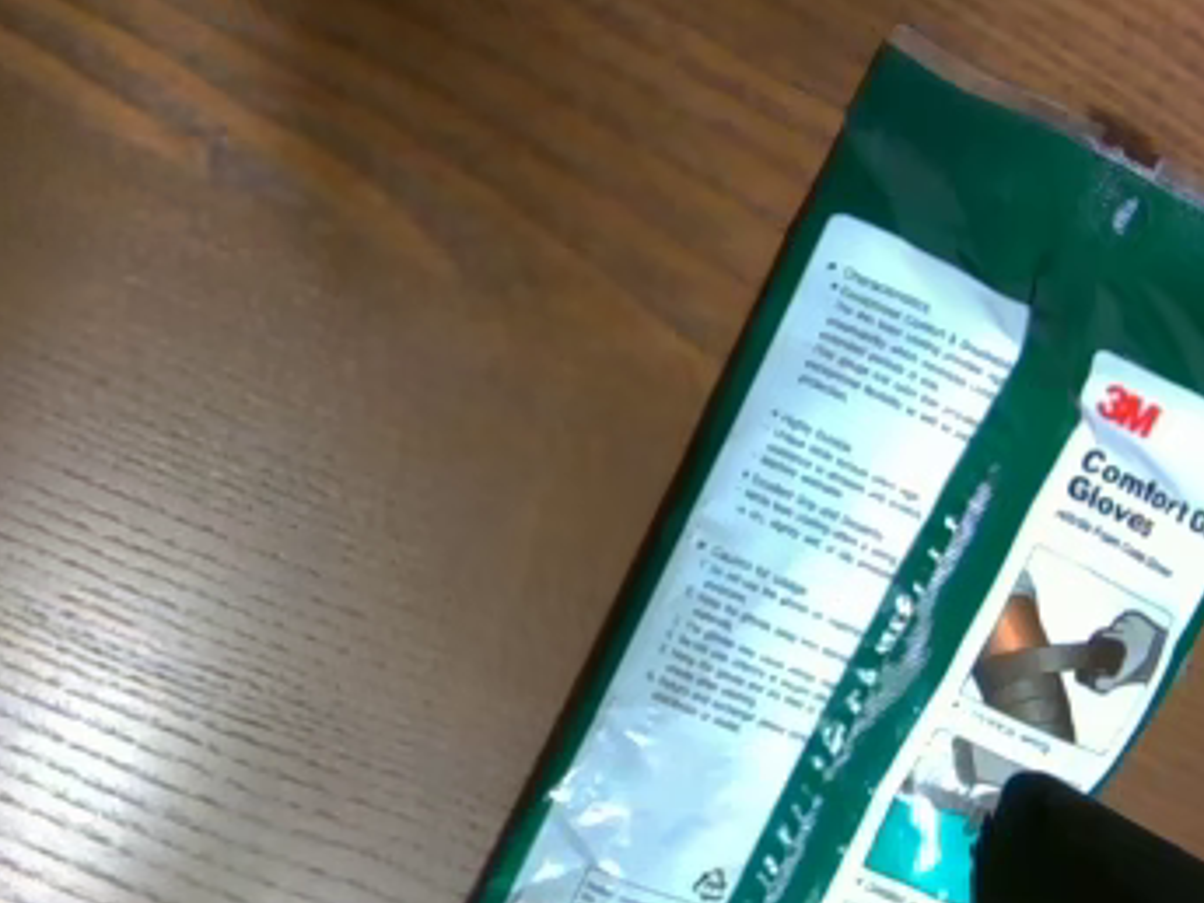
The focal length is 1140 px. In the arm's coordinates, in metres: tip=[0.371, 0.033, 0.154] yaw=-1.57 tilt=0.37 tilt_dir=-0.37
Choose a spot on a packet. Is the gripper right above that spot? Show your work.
Packet: pixel (1037, 365)
Where the gripper would land: (355, 503)
Error right in the image ~ 0.152 m
Error up in the image ~ 0.033 m
Image right, in the arm's axes = (cos(yaw), sin(yaw)) = (cos(-1.57), sin(-1.57)) = (0.001, -1.000)
Image up, in the arm's axes = (-sin(yaw), cos(yaw)) = (1.000, 0.001)
Move = error right * image right + error up * image up = 0.152 * (0.001, -1.000) + 0.033 * (1.000, 0.001) = (0.033, -0.152) m
Goal = tip + move = (0.371, 0.033) + (0.033, -0.152) = (0.404, -0.119) m
Distance to move = sqrt(0.033**2 + (-0.152)**2) = 0.156 m
Lined up (within 0.02 m)? 0.156 >= 0.02, so no
